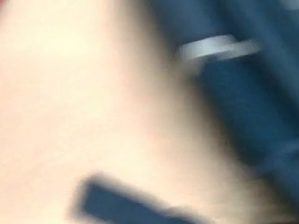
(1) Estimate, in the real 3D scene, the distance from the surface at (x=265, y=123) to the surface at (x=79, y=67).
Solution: 11.6 centimetres
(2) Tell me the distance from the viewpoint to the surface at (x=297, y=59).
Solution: 27.8 centimetres
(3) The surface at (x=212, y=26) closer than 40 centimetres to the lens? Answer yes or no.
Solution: yes
